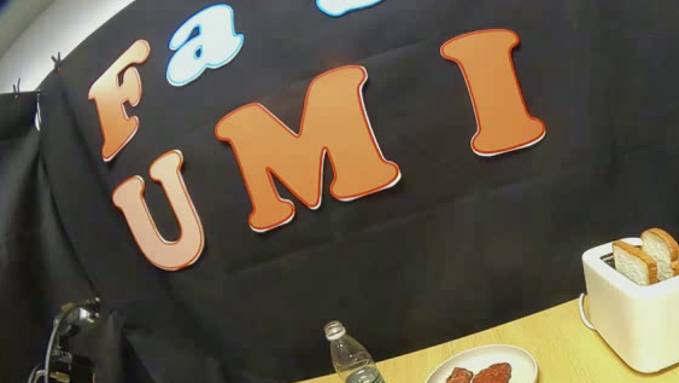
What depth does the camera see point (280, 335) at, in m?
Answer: 0.913 meters.
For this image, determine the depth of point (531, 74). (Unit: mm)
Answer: I'd say 716 millimeters.
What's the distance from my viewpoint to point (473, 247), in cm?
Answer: It's about 77.4 centimeters away.
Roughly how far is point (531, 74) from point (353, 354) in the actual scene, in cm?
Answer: Estimated: 69.9 centimeters.
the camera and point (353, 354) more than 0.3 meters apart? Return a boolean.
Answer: true
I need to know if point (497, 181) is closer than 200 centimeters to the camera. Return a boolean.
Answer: true
